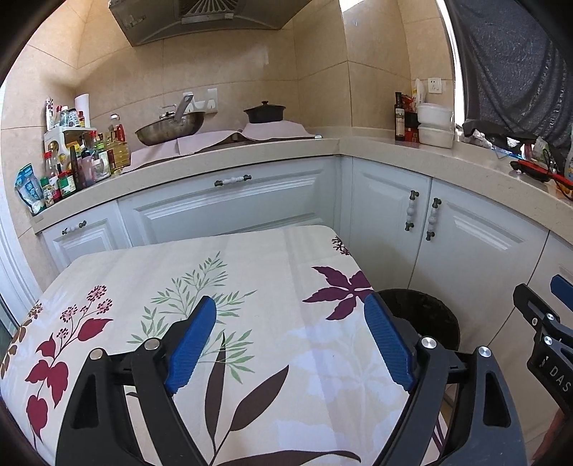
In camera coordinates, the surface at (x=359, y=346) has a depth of 22cm.
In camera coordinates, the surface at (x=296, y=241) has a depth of 44cm.
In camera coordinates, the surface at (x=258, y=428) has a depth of 14cm.
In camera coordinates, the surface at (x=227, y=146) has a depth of 63cm.
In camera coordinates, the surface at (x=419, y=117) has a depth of 74cm.
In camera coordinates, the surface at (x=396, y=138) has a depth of 83cm.
